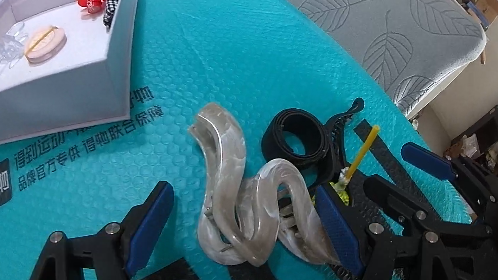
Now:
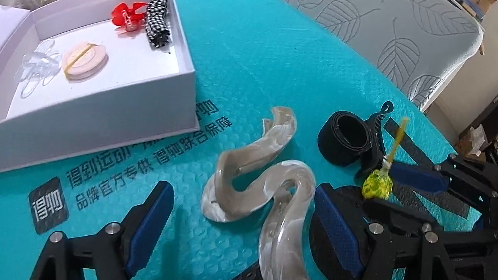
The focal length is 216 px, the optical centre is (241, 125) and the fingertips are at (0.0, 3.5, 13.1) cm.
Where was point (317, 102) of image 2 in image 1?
[270, 95]
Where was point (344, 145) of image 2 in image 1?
[286, 152]
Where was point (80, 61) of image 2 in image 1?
[39, 44]
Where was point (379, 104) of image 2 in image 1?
[352, 101]
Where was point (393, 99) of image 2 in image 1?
[371, 97]
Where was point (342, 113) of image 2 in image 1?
[292, 111]
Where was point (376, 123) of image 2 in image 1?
[335, 127]
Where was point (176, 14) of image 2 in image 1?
out of view
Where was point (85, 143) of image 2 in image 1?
[31, 127]
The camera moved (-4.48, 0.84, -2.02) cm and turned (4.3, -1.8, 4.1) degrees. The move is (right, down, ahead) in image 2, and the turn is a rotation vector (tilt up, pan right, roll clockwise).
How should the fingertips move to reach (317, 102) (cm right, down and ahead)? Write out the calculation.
Match in image 1: (270, 95)
Lens distortion: too large to triangulate
Depth ≈ 20.5 cm
Right of the camera ≈ 7.6 cm
Down from the camera ≈ -2.4 cm
From the fingertips = (right, down, depth) - fingertips = (7.6, -2.4, 20.5) - (0.0, 3.5, 13.1) = (7.6, -5.9, 7.4) cm
Is that point where the fingertips would close? no
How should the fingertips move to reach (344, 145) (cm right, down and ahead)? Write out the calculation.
Match in image 1: (286, 152)
Lens distortion: too large to triangulate
Depth ≈ 14.8 cm
Right of the camera ≈ 7.7 cm
Down from the camera ≈ 1.5 cm
From the fingertips = (right, down, depth) - fingertips = (7.7, 1.5, 14.8) - (0.0, 3.5, 13.1) = (7.7, -2.0, 1.7) cm
Is that point where the fingertips would close? no
